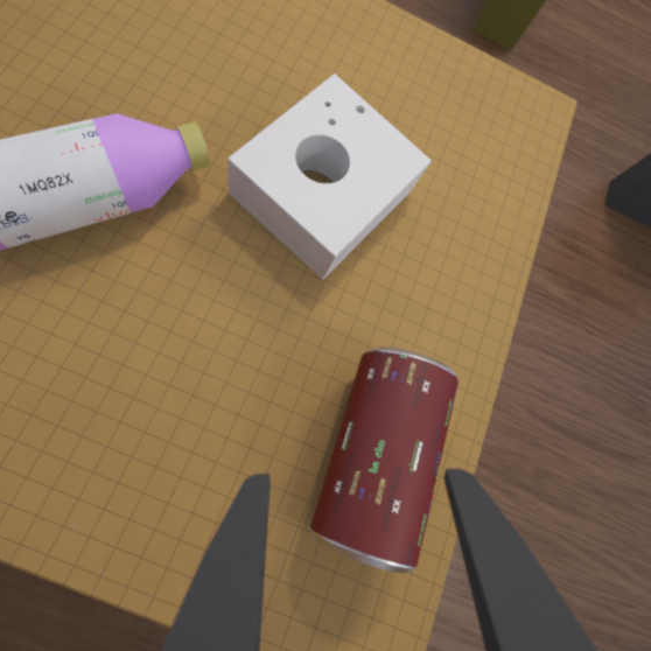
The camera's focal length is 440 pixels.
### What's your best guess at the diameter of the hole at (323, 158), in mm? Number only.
40

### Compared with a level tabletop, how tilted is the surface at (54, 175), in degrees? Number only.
28

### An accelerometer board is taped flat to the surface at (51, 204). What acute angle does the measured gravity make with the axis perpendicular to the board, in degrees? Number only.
58

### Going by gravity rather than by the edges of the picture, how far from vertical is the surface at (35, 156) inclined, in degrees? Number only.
86

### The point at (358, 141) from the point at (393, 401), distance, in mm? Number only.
192

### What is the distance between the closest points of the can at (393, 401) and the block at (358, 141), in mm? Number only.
66

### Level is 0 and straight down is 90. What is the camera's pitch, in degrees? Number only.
71

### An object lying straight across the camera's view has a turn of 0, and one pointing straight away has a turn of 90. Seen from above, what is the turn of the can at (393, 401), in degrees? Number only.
72

